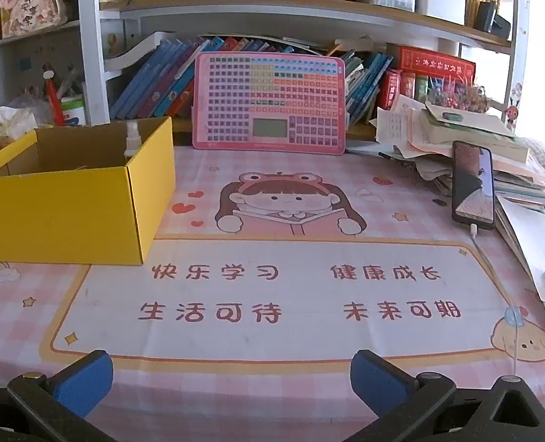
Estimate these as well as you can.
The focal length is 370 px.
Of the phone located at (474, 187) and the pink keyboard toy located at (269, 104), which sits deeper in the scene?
the pink keyboard toy
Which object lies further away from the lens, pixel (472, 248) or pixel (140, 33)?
pixel (140, 33)
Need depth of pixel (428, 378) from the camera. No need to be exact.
approximately 86 millimeters
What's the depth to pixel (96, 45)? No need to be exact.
approximately 652 millimeters
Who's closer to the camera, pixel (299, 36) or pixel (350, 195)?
pixel (350, 195)
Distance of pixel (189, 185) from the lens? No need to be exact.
approximately 590 millimeters
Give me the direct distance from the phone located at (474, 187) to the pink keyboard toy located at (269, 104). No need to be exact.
approximately 432 millimeters
